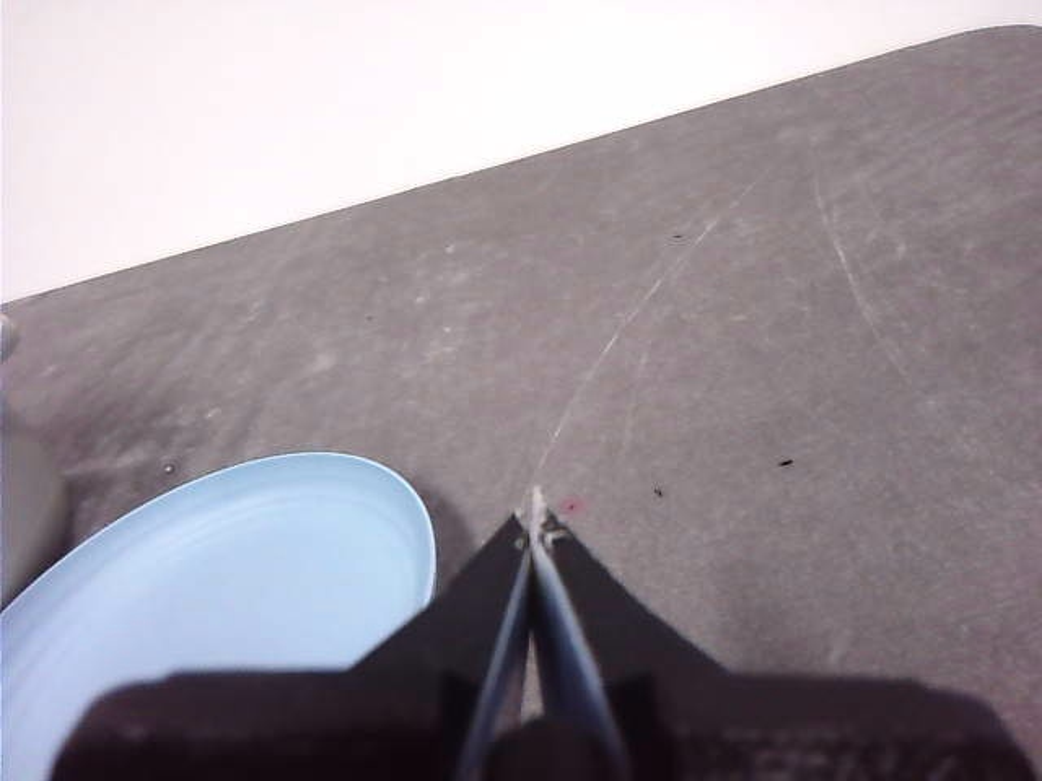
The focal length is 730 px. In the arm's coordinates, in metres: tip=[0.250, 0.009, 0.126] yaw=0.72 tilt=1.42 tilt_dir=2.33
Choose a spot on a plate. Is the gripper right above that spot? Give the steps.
Plate: at (269, 586)
Spot straight below the gripper: below the image
Offset right in the image ~ -0.144 m
Offset up in the image ~ 0.127 m
Image right, in the arm's axes = (cos(yaw), sin(yaw)) = (cos(0.72), sin(0.72)) = (0.752, 0.659)
Image up, in the arm's axes = (-sin(yaw), cos(yaw)) = (-0.659, 0.752)
Move = offset right * image right + offset up * image up = -0.144 * (0.752, 0.659) + 0.127 * (-0.659, 0.752) = (-0.192, 0.001) m
Target = tip + move = (0.250, 0.009) + (-0.192, 0.001) = (0.058, 0.010) m
Distance to move = sqrt((-0.192)**2 + 0.001**2) = 0.192 m
Lined up (within 0.02 m)? 0.192 >= 0.02, so no
